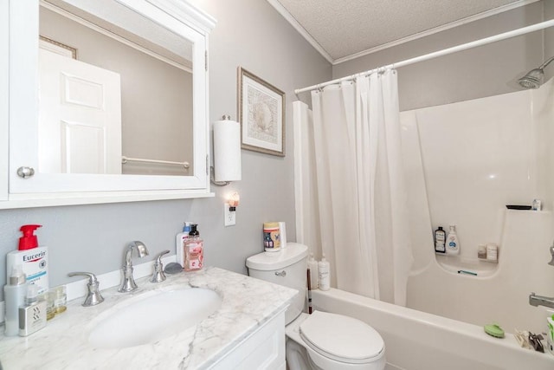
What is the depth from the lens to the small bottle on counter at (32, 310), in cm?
55.6
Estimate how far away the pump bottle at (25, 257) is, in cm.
60.4
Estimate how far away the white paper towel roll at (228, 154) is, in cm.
110.4
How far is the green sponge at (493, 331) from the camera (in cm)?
107.5
